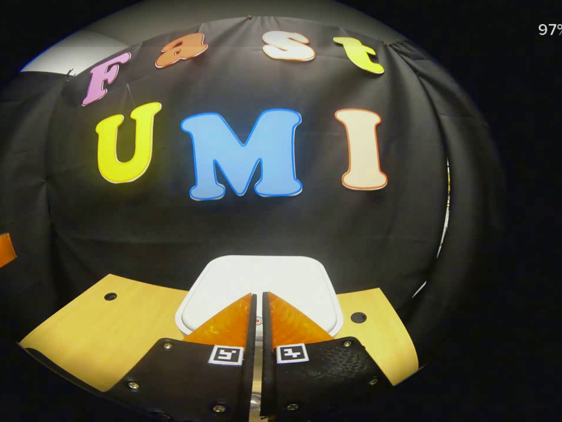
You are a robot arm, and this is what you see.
camera distance difference the point at (170,327) vs the point at (243,337): 29.7 cm.
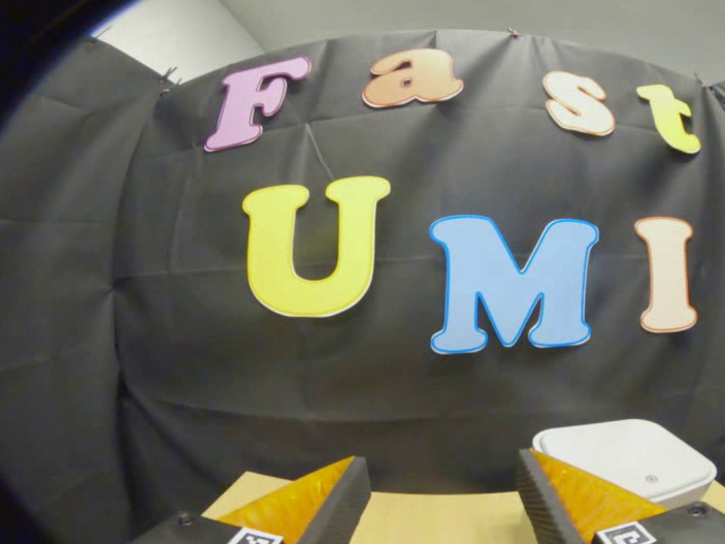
camera distance difference the point at (274,213) vs the point at (440,460): 14.4 cm.
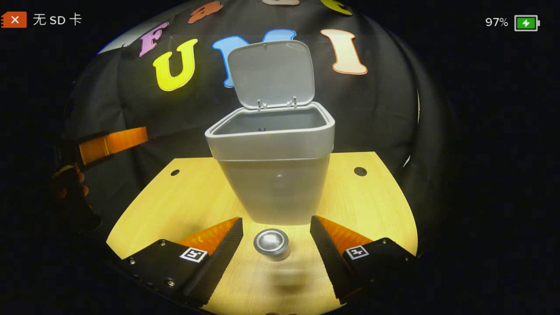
camera distance difference the point at (167,176) vs the point at (312,243): 27.2 cm.
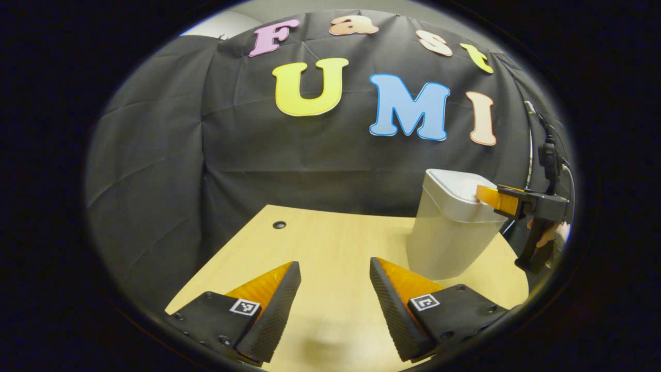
camera distance difference the point at (221,133) vs the point at (465,129): 19.3 cm.
